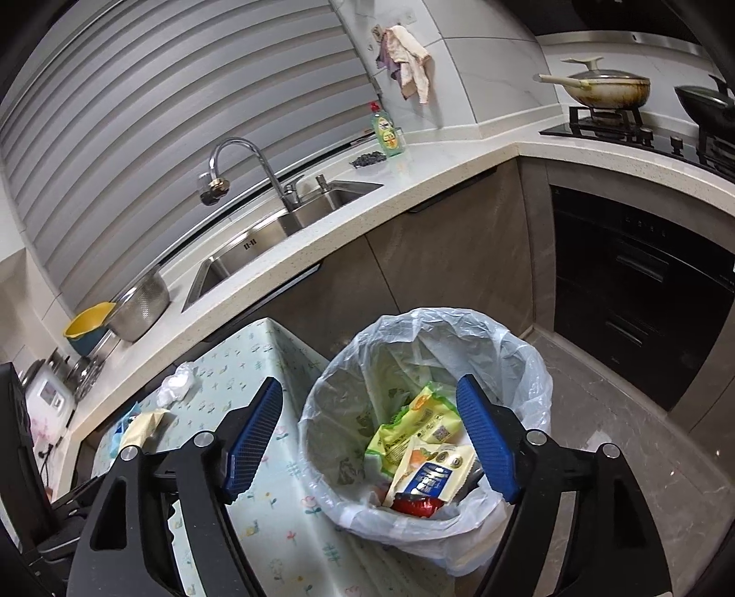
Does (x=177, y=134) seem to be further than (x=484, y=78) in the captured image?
Yes

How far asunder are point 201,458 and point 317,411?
0.245 meters

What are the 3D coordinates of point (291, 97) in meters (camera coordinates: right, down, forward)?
(-0.302, -0.815, 0.846)

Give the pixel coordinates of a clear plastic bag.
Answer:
[519, 363]

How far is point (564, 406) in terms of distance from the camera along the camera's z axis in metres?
0.792

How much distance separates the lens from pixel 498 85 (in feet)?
2.117

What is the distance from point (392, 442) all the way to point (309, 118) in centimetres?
111.5

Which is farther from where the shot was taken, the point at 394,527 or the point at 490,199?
the point at 490,199

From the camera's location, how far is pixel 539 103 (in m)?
0.731

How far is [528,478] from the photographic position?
5.8cm

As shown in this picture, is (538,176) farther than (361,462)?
Yes

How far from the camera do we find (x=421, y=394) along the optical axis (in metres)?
0.407

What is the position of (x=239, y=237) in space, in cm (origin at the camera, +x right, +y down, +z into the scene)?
(-46.7, -25.6, 92.6)

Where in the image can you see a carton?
(427, 455)

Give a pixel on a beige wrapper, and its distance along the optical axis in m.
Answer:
(143,423), 0.335 m

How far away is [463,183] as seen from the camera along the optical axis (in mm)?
610

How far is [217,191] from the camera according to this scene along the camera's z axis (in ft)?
2.067

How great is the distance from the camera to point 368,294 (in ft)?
2.104

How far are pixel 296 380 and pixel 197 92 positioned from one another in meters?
1.085

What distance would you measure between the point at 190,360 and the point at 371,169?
0.783m
